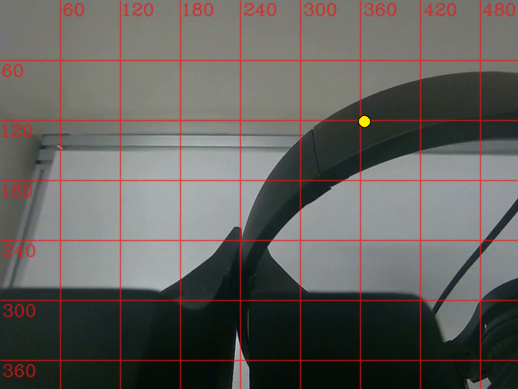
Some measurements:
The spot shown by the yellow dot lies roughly 4 in from the fingertips.
